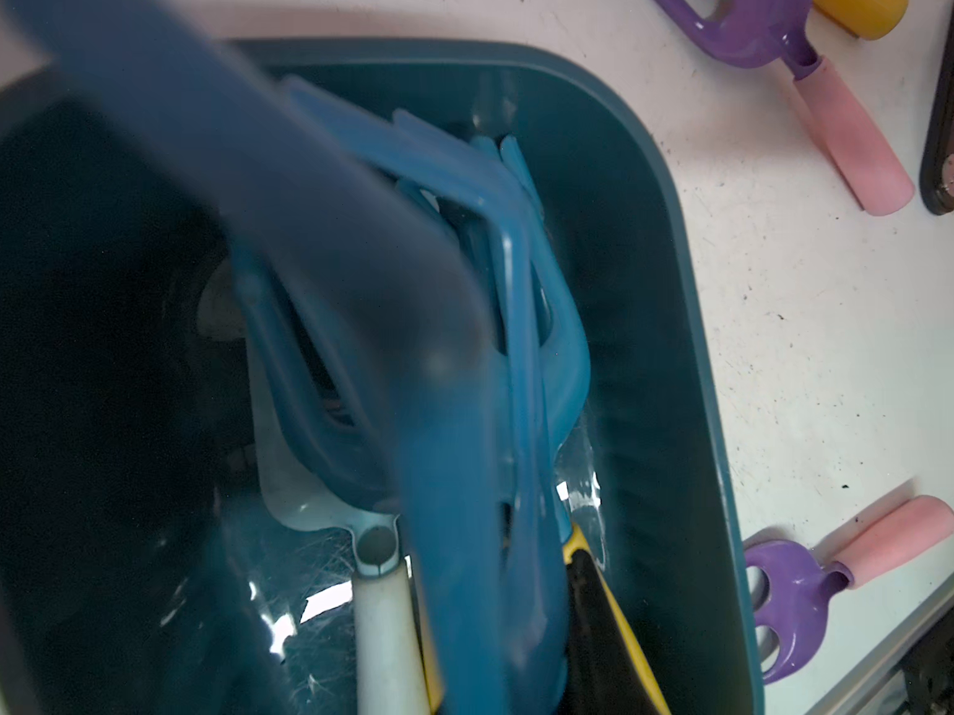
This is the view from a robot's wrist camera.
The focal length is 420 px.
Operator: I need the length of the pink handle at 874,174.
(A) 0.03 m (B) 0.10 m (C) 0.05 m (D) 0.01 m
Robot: (B)
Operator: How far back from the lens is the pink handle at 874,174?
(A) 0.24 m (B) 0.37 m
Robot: (A)
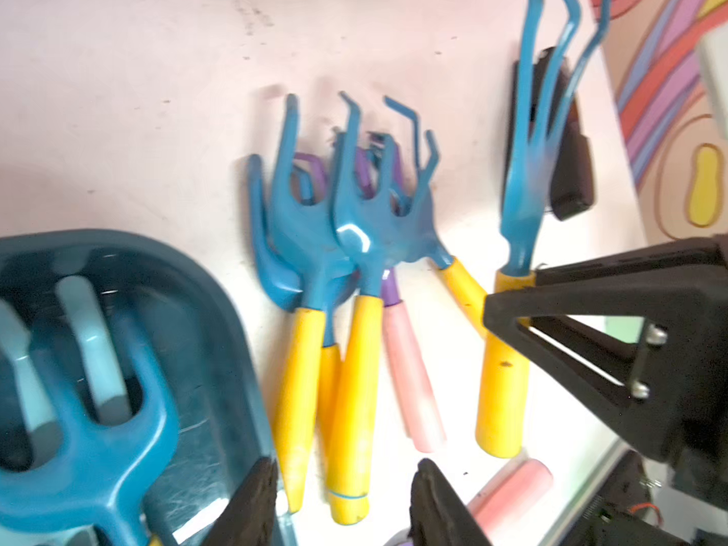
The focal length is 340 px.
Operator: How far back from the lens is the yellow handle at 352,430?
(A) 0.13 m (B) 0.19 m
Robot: (B)
